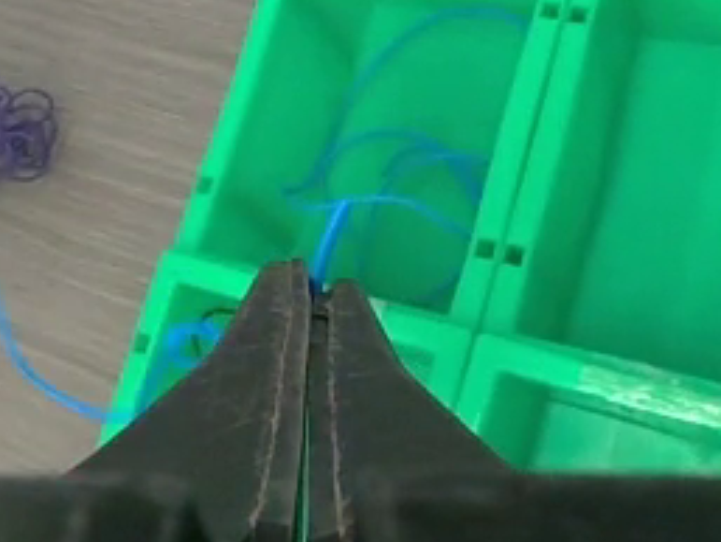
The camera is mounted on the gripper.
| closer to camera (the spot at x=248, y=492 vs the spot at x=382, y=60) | The spot at x=248, y=492 |
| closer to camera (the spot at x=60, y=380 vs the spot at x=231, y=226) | The spot at x=231, y=226 |
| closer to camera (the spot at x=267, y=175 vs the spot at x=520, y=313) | The spot at x=520, y=313 |
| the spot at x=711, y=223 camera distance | 42.2 cm |
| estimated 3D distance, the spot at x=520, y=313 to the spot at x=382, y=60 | 16.7 cm |
